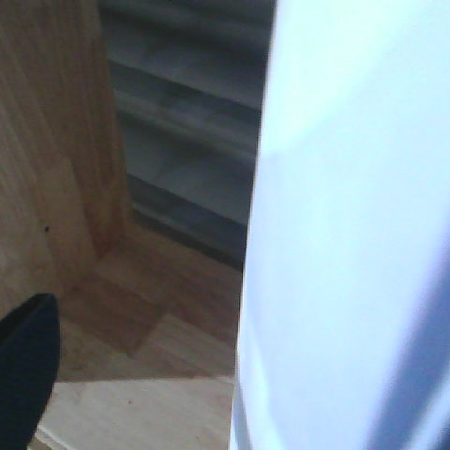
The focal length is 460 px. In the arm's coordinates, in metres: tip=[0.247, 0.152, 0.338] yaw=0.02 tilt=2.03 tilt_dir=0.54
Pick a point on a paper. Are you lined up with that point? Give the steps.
Paper: at (352, 235)
Going straight down, the gripper lands at: (276, 365)
Gap right in the picture ≈ 0.000 m
Gap up in the picture ≈ -0.053 m (measured parallel to the ground, though from here the point appears above the landing spot)
Picture right, in the arm's axes = (cos(yaw), sin(yaw)) = (cos(0.02), sin(0.02)) = (1.000, 0.020)
Picture up, in the arm's axes = (-sin(yaw), cos(yaw)) = (-0.020, 1.000)
Move = gap right · picture right + gap up · picture up = 0.000 · (1.000, 0.020) + (-0.053) · (-0.020, 1.000) = (0.001, -0.053) m
Goal = tip + move = (0.247, 0.152) + (0.001, -0.053) = (0.248, 0.099) m
Distance to move = √(0.001² + (-0.053)²) = 0.053 m
Lined up (within 0.02 m)? 0.053 ≥ 0.02, so no
